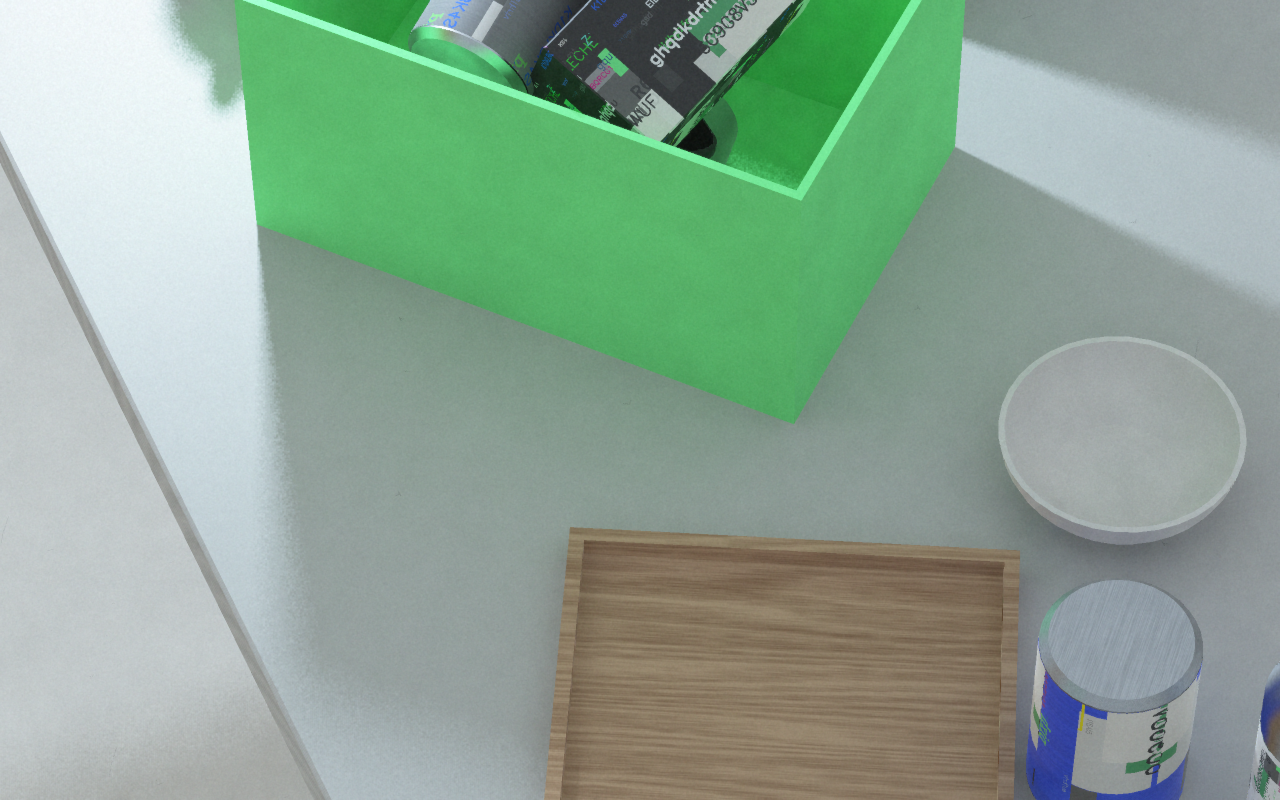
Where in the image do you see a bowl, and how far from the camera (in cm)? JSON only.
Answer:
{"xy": [1121, 439], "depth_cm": 245.2}

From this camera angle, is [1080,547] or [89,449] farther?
[89,449]

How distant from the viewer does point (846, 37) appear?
8.339 ft

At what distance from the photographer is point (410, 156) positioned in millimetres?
2442

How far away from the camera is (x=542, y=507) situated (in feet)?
7.982

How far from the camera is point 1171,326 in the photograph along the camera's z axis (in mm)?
2501

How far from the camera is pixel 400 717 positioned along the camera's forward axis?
2357 mm

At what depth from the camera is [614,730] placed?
2.348 metres

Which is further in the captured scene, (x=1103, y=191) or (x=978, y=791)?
(x=1103, y=191)

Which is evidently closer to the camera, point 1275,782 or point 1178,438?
point 1275,782

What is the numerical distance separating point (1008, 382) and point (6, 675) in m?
1.078

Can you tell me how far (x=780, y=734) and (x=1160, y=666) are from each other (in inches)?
7.95

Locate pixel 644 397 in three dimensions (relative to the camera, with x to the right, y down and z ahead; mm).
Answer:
(2, -1, 2474)

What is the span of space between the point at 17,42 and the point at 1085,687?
0.725 meters

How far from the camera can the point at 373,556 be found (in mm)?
2415

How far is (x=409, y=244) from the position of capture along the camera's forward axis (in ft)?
8.193

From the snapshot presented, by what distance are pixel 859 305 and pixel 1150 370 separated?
153 mm

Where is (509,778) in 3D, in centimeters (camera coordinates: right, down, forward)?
(-6.1, 17.7, 233.6)
